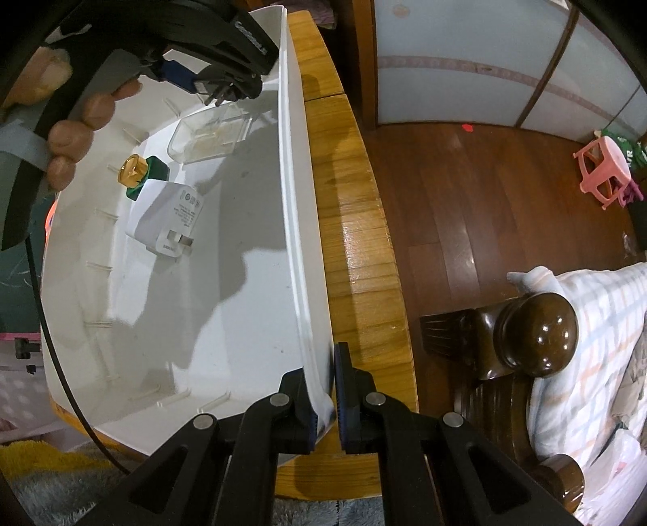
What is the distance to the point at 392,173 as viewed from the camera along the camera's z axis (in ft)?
2.75

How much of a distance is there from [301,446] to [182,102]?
322mm

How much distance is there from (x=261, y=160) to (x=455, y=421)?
20.1 cm

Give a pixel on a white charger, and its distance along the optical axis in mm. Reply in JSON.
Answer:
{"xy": [169, 218], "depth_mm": 148}

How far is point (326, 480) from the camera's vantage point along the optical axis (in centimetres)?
13.3

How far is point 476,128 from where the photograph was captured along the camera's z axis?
0.82m

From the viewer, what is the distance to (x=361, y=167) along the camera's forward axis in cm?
15.8

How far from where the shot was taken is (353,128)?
0.538 feet

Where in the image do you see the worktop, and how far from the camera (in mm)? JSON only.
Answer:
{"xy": [356, 226], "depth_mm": 153}

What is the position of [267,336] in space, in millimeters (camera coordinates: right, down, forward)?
(-38, 32, 153)

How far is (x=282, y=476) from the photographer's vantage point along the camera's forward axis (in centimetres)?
13.8

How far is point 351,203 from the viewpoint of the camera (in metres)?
0.15

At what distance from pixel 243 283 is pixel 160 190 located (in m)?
0.10

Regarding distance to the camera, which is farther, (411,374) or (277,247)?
(277,247)

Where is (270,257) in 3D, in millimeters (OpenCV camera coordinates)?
(-37, -19, 160)

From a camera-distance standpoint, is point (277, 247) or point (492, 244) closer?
point (277, 247)

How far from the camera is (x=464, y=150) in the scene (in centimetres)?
81.3

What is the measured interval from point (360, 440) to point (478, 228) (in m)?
0.92

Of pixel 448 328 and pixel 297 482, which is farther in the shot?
pixel 448 328
